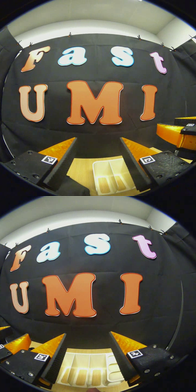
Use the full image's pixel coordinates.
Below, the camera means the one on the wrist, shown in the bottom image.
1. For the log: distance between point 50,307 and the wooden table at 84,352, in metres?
0.493
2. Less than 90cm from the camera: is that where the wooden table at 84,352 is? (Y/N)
Y
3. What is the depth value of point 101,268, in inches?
20.9
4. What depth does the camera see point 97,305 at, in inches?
21.5
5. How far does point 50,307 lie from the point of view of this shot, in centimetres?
52.3
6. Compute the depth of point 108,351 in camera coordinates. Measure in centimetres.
56.2
